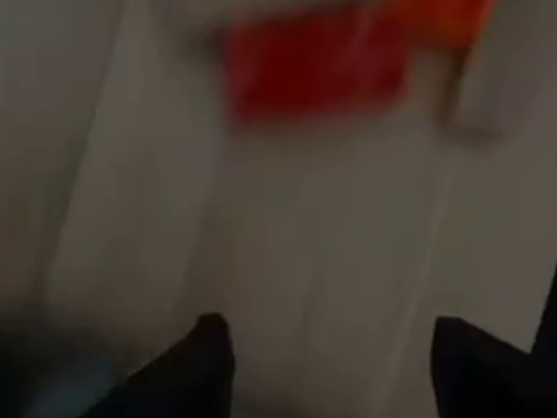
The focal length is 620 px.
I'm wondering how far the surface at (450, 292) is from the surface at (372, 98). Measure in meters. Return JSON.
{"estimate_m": 0.087}

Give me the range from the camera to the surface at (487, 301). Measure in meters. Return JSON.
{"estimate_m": 0.254}

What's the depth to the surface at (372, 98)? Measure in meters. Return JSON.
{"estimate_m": 0.221}

